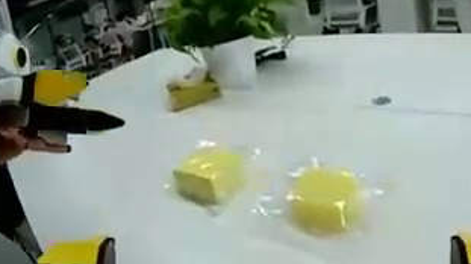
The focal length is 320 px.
### Relative position in the image: is the yellow block at x=326, y=196 right or left of the potted plant?
[A] right
[B] left
A

### Vertically in the image, from the potted plant to the yellow block at x=326, y=196: up or down?
[A] down
[B] up
A

### Imagine the robot picked up the yellow block at x=326, y=196 and placed it at the potted plant. Would it have moved the object closer to the camera or farther from the camera?
[A] closer
[B] farther
B

### Is the width of the yellow block at x=326, y=196 shorter than 1.9 in?
[A] No
[B] Yes
A

